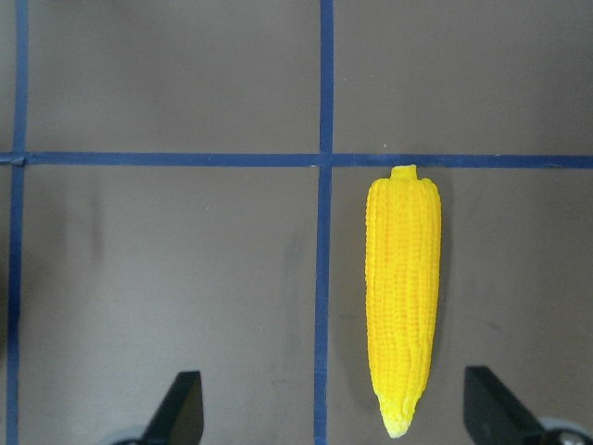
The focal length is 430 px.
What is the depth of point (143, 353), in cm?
33.1
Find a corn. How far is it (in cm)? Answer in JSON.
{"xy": [402, 203], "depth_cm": 28.3}
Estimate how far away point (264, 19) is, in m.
0.325
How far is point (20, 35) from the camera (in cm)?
33.3
